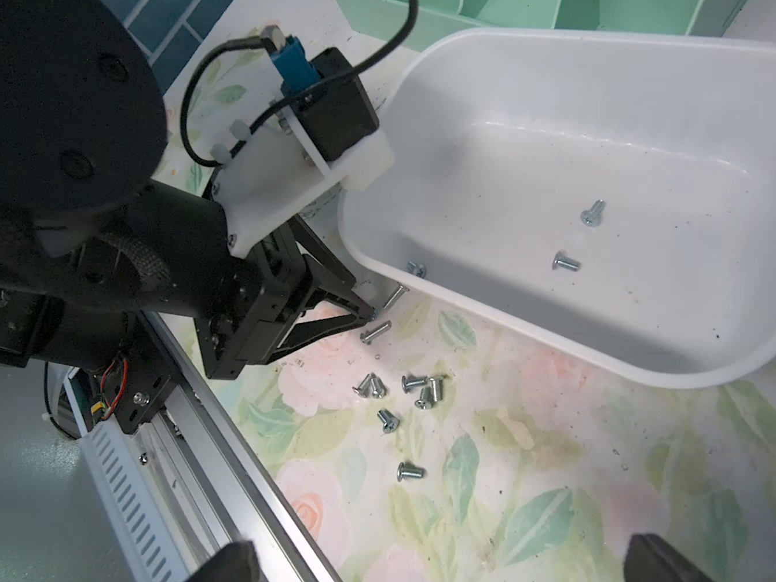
Relative to the end effector, the screw seen at (x=562, y=262) falls on the right.
From the end effector fingertips to the mint-green organiser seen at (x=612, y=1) it is 13.5 inches.
Seen from the camera, the screw seen at (x=562, y=262) lies at a depth of 9.9 inches.
